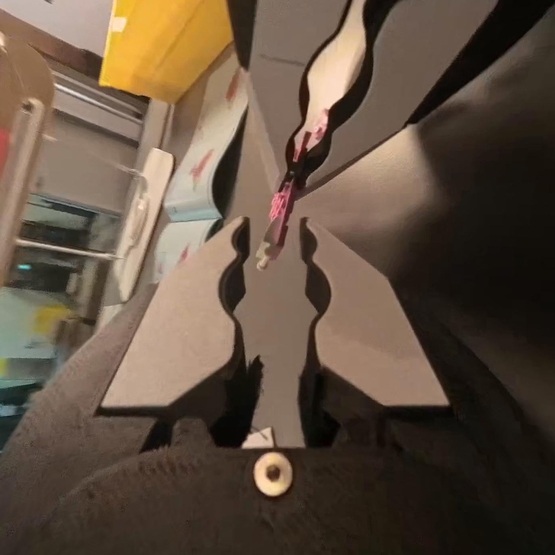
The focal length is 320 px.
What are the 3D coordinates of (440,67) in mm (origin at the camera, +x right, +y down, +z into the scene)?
(50, -65, 95)

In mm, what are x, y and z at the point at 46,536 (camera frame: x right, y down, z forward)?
(-31, 35, 47)

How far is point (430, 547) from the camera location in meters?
0.046

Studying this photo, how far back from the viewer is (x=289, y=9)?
0.087 meters

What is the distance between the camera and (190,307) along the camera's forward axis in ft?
0.288

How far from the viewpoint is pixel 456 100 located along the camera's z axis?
13.1 cm

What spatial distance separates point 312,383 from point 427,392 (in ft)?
0.346

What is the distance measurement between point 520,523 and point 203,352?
62 millimetres

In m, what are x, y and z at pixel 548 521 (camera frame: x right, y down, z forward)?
(0.041, 0.036, 0.052)

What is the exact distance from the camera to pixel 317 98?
0.665ft

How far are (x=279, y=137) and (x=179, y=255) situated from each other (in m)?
0.219

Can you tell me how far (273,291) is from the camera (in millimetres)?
208

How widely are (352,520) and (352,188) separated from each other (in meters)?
0.149

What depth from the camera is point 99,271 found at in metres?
2.628

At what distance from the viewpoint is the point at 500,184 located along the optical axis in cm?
11.4

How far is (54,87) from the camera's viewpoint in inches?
15.39

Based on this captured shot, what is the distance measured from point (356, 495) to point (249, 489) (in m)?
0.016

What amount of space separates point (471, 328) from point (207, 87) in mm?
397
